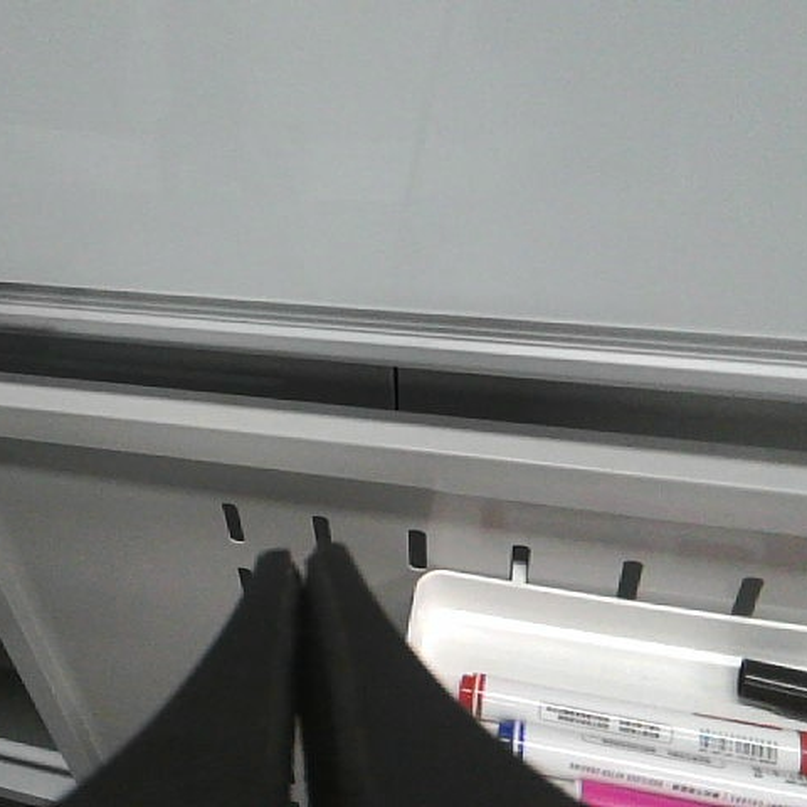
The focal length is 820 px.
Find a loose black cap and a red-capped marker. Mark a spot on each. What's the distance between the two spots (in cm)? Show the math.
Loose black cap: at (787, 686), depth ≈ 30.0 cm
Red-capped marker: at (641, 725), depth ≈ 29.6 cm
Difference in the image plane ≈ 5.6 cm
Depth difference = 30.0 − 29.6 = 0.4 cm
Distance = √(difference in the image plane² + depth difference²) = √(5.6² + 0.4²) = 5.6 cm
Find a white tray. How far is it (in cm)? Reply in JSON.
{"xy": [574, 631], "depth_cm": 33.1}
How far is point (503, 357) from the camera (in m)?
0.249
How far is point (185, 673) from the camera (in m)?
0.445
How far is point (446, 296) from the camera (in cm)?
24.7
